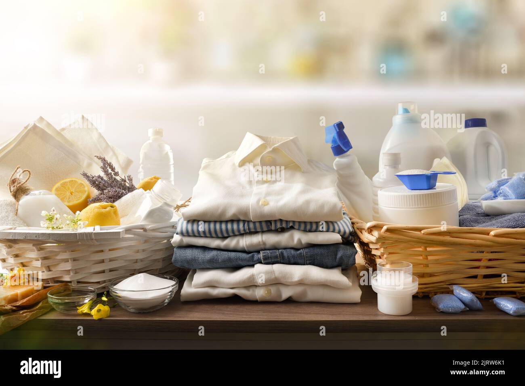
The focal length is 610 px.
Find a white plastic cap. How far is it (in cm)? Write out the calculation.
Pixel: (417, 197)
Opposite edges: (377, 199), (456, 195)
Size in pixels = √((456 − 377)² + (199 − 195)²) = 79 px
Real size ≈ 12.3 cm
Distance from the camera = focal length × real size / size in pixels = 610 × 12.3 / 79 = 95.0 cm
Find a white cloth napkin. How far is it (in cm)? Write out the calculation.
Pixel: (95, 143)
Opposite edges: (69, 125), (129, 167)
Size in pixels = √((129 − 69)² + (167 − 125)²) = 73 px
Real size ≈ 14.9 cm
Distance from the camera = focal length × real size / size in pixels = 610 × 14.9 / 73 = 124.5 cm
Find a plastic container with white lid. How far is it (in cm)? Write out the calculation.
Pixel: (419, 205)
Opposite edges: (378, 203), (457, 206)
Size in pixels = √((457 − 378)² + (206 − 203)²) = 79 px
Real size ≈ 12.3 cm
Distance from the camera = focal length × real size / size in pixels = 610 × 12.3 / 79 = 95.0 cm
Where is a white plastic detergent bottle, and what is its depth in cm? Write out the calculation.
Pixel: (478, 155)
Opposite edges: (473, 118), (482, 195)
Size in pixels = √((482 − 473)² + (195 − 118)²) = 78 px
Real size ≈ 15.9 cm
Distance from the camera = focal length × real size / size in pixels = 610 × 15.9 / 78 = 124.3 cm
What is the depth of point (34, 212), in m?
1.013
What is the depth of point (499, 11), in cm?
137.9
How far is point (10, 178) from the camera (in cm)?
105.8
